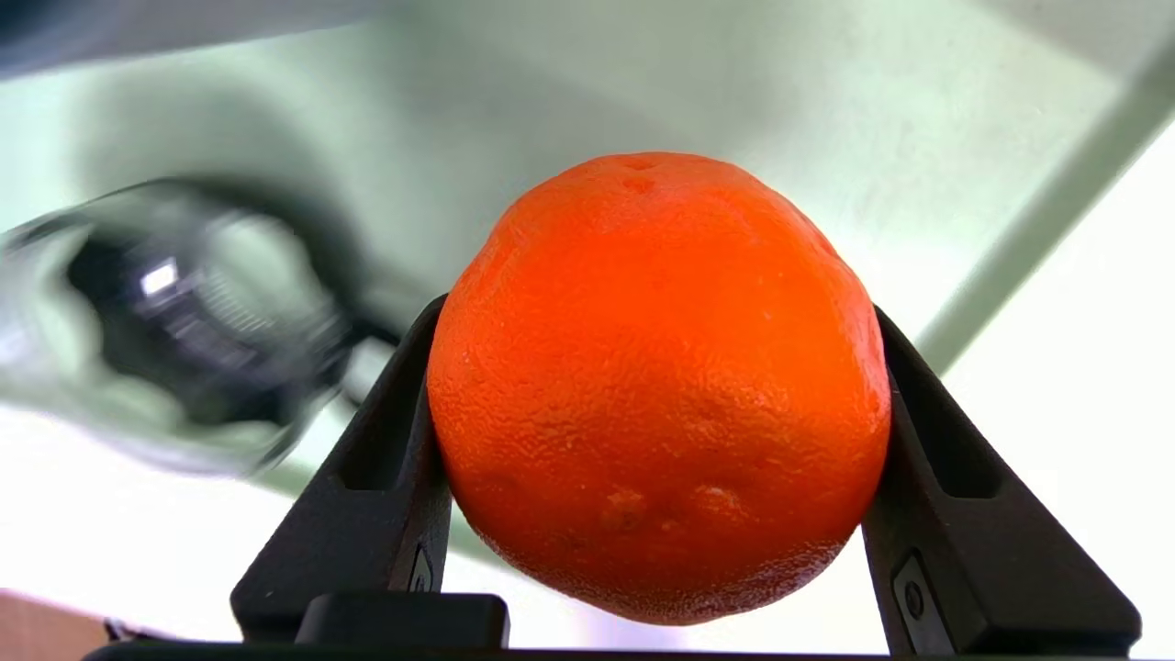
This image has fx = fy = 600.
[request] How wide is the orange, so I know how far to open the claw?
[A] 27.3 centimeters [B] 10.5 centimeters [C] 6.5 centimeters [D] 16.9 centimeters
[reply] [C]
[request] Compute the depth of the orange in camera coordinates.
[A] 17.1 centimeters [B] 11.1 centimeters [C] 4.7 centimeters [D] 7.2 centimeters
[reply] [D]
